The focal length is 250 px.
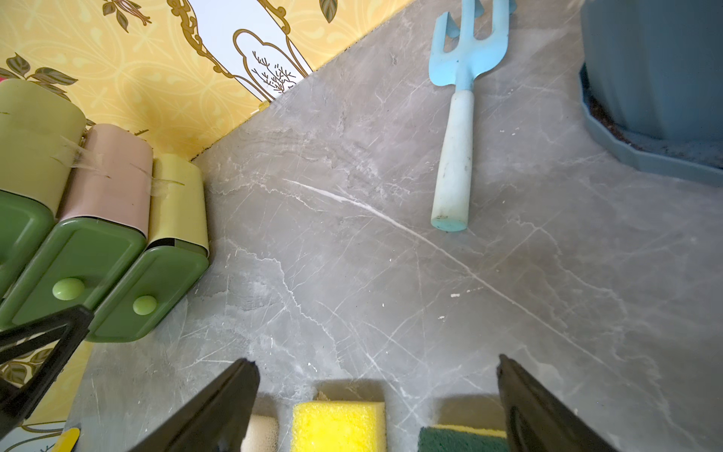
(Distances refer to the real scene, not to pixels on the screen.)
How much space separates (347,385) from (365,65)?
1.120 feet

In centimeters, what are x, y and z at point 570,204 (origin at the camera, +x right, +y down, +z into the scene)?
(12.8, -1.4, 16.2)

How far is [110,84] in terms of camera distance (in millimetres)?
446

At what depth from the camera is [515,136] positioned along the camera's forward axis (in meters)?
0.196

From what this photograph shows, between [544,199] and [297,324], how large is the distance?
230 millimetres

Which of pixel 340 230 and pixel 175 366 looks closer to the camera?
pixel 340 230

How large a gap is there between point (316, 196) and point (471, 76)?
188 millimetres

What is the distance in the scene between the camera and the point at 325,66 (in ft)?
1.282

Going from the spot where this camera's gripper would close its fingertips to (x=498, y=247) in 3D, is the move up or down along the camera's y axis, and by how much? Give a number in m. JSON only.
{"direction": "up", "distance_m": 0.038}

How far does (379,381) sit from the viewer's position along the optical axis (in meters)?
0.190

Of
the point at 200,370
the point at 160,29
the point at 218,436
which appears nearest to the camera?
the point at 218,436

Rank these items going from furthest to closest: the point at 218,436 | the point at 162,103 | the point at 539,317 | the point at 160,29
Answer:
the point at 162,103, the point at 160,29, the point at 539,317, the point at 218,436

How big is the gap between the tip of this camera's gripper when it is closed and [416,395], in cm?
10.2

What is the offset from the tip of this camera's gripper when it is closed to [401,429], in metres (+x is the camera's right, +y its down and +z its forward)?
(0.022, 0.077, 0.077)

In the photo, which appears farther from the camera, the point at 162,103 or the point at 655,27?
the point at 162,103

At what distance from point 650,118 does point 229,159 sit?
0.518 m

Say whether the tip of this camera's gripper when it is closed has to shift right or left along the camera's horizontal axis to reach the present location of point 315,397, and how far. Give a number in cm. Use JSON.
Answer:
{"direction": "left", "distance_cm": 4.5}

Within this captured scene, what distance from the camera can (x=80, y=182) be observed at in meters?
0.291

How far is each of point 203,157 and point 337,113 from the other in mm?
371

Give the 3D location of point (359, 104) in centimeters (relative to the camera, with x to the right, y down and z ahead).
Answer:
(-1.2, -14.2, 31.3)

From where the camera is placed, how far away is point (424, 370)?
176 mm

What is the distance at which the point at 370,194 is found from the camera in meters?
0.254

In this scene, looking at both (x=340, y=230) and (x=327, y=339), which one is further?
(x=340, y=230)

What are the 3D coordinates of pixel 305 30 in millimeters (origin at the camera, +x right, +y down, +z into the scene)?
(-96, -279, 385)

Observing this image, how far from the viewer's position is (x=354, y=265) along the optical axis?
23.6cm

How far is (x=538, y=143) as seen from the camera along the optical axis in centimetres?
18.5

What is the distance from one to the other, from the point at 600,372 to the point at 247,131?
527 mm
